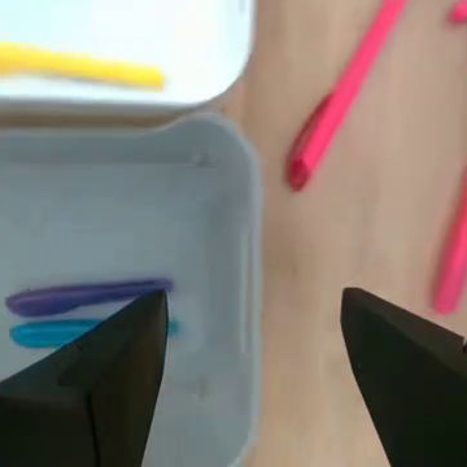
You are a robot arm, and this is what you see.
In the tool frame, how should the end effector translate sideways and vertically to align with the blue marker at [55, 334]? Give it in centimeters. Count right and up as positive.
-10.0, -7.2
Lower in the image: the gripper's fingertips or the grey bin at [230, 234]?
the gripper's fingertips
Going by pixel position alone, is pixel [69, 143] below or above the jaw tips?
above
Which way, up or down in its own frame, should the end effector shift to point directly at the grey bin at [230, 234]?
down
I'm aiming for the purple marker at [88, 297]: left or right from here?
left
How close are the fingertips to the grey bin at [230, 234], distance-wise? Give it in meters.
0.123
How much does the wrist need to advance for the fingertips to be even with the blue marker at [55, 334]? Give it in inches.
3.9
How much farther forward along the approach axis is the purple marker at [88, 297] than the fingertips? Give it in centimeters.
10.8
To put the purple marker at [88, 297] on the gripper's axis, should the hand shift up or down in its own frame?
down
